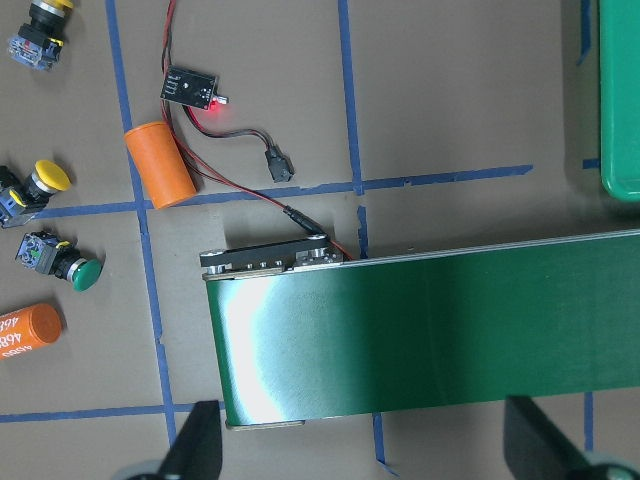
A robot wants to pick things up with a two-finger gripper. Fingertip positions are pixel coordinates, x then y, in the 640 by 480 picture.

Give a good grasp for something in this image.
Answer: [[56, 281], [74, 233]]

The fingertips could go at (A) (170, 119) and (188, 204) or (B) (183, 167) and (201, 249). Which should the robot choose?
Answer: A

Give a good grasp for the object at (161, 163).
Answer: [[136, 177], [193, 154]]

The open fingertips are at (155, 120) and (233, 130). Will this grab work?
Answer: No

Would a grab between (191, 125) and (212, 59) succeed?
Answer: Yes

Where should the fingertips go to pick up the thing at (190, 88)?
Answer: [[191, 118], [204, 64]]

